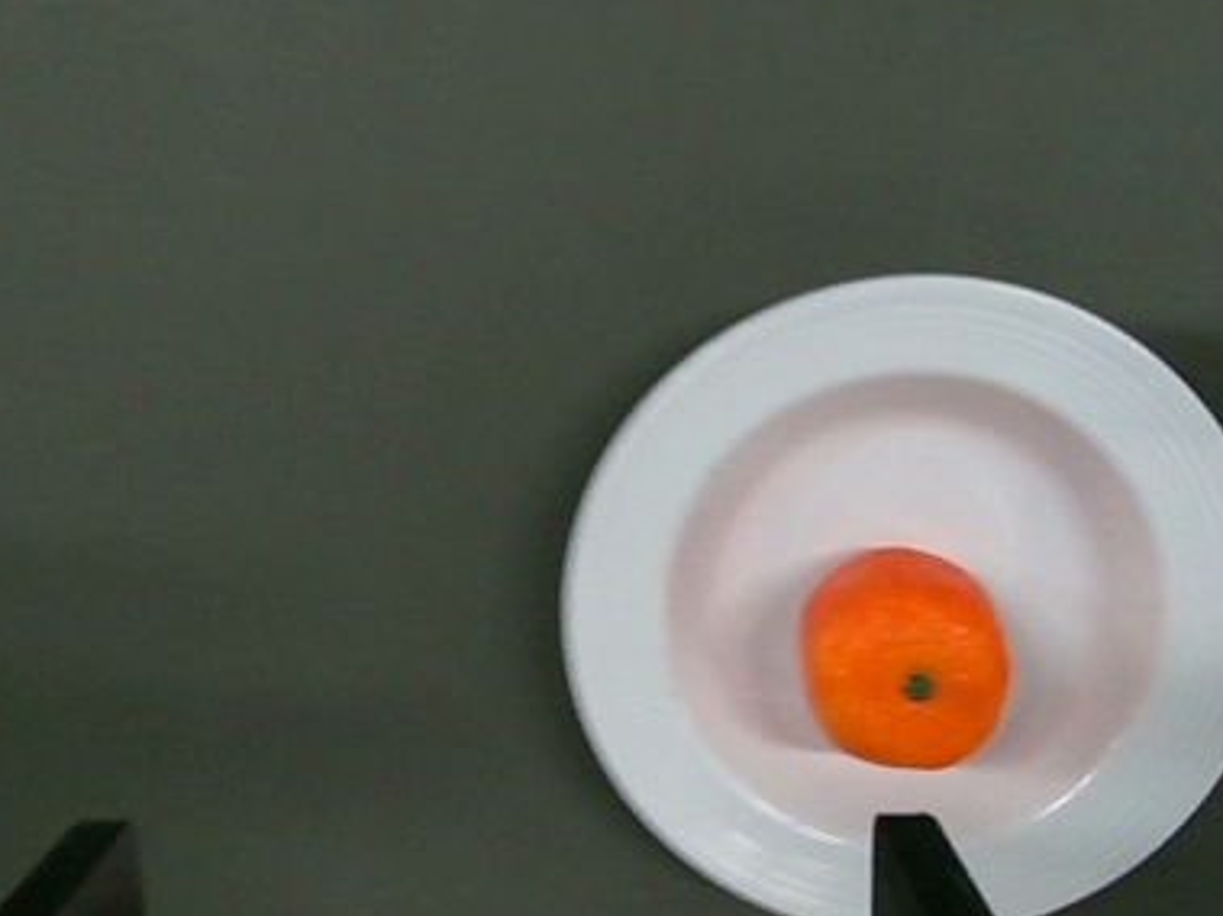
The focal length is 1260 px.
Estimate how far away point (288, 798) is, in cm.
45.8
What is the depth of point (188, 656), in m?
0.452
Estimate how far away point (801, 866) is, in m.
0.418
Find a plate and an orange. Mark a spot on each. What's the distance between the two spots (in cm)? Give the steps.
Plate: at (972, 420), depth ≈ 39.5 cm
Orange: at (908, 662), depth ≈ 35.5 cm
Difference in the image plane ≈ 7.5 cm
Depth difference = 39.5 − 35.5 = 4.0 cm
Distance = √(difference in the image plane² + depth difference²) = √(7.5² + 4.0²) = 8.5 cm
